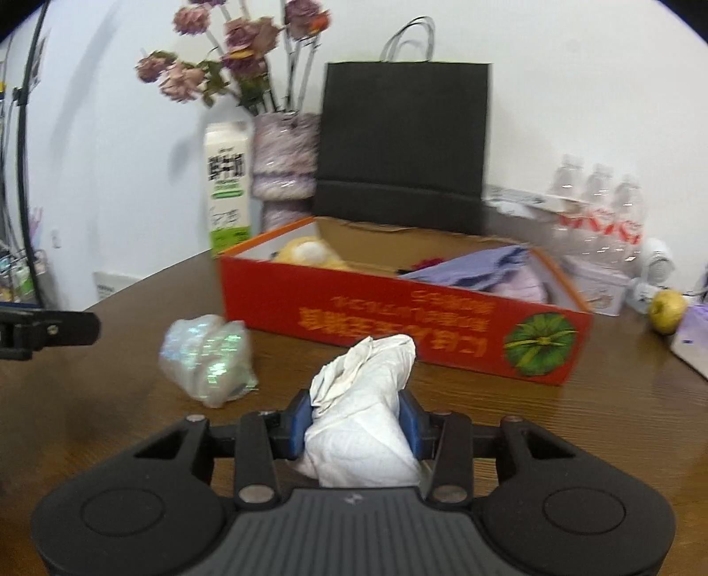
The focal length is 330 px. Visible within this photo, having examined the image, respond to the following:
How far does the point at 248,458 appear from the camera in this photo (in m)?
0.069

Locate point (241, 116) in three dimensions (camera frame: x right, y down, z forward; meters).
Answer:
(-0.239, -0.430, 0.569)

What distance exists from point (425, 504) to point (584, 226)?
1.793 ft

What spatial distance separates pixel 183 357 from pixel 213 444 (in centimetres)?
12.1

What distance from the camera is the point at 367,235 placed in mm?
464

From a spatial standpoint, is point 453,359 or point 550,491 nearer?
point 550,491

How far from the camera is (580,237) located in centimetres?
43.1

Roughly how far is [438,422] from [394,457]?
0.017 m

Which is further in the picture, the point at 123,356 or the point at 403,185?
the point at 403,185

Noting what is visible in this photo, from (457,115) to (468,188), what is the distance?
10.7cm

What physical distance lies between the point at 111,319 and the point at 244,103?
39.3 cm

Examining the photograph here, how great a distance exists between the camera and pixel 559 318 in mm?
214

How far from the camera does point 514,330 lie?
0.755 ft

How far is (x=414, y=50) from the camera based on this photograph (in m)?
0.426

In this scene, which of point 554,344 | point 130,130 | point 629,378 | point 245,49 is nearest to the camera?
point 554,344

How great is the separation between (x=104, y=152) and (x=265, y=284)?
0.979 m

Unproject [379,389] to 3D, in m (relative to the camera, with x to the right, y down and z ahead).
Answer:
(0.009, 0.027, 0.124)

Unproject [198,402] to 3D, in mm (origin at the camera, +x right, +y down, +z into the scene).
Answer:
(-112, 59, 210)

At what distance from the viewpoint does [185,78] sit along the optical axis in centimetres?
34.4

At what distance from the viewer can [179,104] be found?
59.0 centimetres

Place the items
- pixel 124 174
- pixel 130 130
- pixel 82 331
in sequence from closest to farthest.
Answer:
1. pixel 82 331
2. pixel 130 130
3. pixel 124 174

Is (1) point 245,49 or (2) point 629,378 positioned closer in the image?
(2) point 629,378

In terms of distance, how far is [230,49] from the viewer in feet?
1.046
